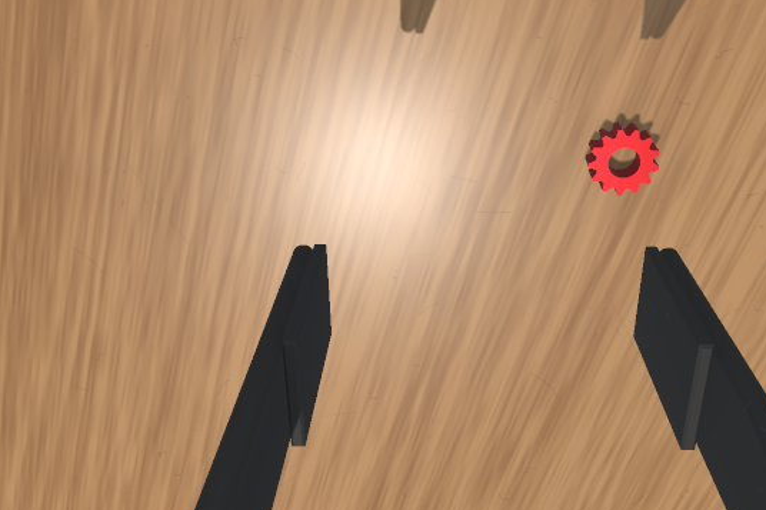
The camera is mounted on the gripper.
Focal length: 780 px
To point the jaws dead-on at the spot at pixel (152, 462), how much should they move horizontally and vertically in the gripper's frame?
Left: 13.0 centimetres, down: 14.7 centimetres
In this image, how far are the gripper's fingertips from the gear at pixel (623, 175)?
11.5 centimetres
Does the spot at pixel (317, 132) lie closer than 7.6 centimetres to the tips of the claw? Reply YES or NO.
NO
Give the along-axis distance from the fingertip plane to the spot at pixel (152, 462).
11.4 centimetres
